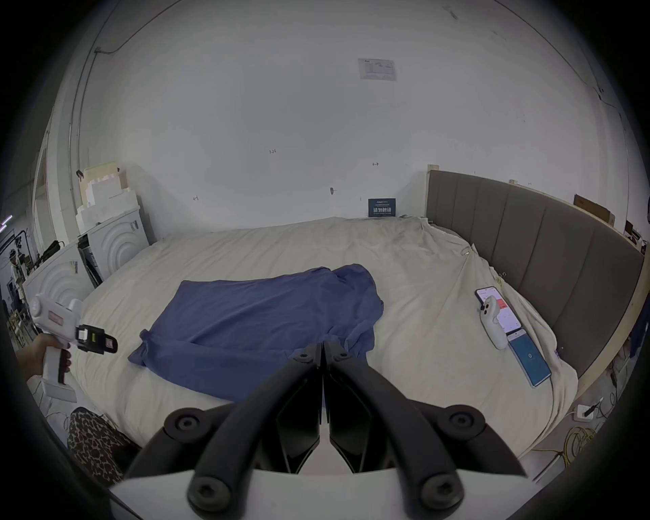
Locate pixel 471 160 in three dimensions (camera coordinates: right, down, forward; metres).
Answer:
(0.997, -0.686, 0.949)

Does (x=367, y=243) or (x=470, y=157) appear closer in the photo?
(x=367, y=243)

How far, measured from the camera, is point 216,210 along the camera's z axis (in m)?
1.20

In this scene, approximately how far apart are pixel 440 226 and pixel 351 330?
0.79m

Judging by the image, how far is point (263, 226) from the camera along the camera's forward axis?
1248mm

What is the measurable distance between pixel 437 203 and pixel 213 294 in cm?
109.4

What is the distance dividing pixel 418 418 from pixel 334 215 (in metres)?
1.21

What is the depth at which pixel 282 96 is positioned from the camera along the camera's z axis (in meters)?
0.85

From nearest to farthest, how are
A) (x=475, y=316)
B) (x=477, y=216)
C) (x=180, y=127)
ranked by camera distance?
1. (x=475, y=316)
2. (x=477, y=216)
3. (x=180, y=127)

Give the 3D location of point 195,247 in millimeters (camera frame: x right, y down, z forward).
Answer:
(-738, -71, 927)

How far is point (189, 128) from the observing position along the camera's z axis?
0.91 meters

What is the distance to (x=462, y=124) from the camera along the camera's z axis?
0.84 m

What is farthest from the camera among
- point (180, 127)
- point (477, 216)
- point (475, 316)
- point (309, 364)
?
point (180, 127)

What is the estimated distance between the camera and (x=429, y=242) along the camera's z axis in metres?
0.72

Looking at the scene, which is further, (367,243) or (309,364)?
(367,243)

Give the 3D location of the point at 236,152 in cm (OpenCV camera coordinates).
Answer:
(-57.1, -68.8, 102.0)

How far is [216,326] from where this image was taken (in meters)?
0.42

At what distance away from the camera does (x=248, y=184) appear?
3.676 feet

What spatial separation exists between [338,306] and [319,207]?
0.85 metres

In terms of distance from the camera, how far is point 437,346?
0.33 m

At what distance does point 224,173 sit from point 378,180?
99.8cm

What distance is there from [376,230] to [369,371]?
892 mm
